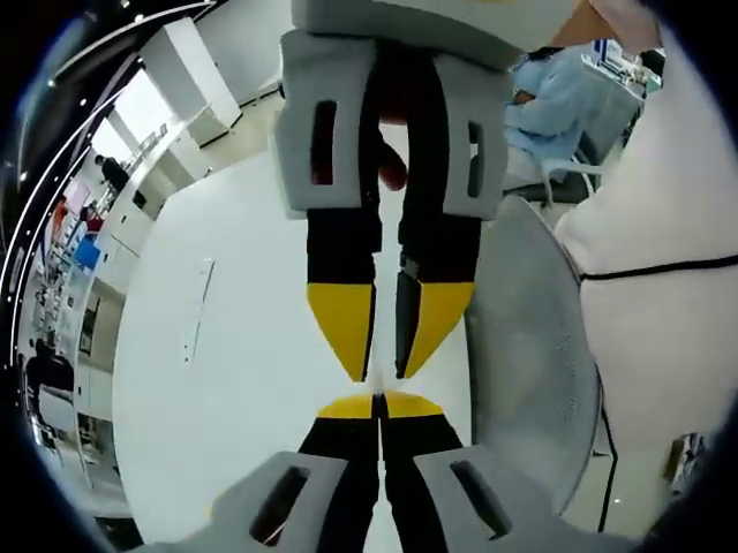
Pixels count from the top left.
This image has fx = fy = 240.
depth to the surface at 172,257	60.0 cm.
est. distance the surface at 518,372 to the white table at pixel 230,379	49.7 cm.
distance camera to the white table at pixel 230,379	38.8 cm.
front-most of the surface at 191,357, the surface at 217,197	The surface at 191,357.
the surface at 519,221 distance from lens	28.2 cm.
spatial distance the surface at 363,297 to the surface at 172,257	85.0 cm.
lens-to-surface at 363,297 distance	7.8 cm.
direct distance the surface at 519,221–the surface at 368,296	29.3 cm.
